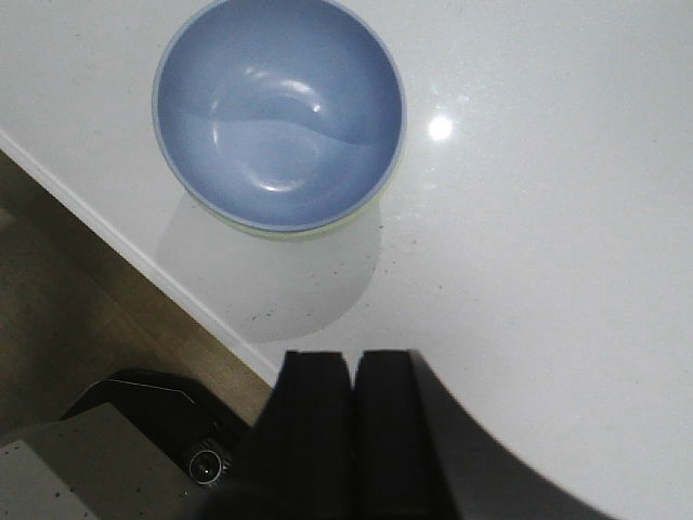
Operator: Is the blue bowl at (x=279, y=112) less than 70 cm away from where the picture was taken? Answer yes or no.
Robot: Yes
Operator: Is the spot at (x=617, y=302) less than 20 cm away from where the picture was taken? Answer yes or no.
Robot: No
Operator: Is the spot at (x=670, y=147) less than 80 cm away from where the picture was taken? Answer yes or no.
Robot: Yes
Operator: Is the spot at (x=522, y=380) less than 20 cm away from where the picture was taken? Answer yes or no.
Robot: No
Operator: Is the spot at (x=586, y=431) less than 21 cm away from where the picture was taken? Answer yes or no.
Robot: No
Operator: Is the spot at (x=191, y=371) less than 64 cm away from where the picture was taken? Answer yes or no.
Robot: No
